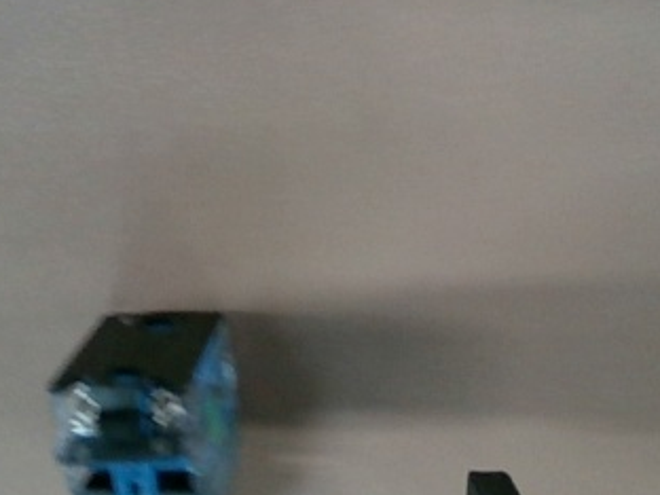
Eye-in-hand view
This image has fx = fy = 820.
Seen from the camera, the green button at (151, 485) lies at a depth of 6.2 in.
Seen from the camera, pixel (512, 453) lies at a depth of 7.8 in.
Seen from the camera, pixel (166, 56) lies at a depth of 6.2 in.
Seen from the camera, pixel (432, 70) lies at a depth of 6.1 in.
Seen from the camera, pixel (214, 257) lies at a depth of 7.1 in.
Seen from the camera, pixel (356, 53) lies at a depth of 6.1 in.
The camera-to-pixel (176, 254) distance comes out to 7.1 in.
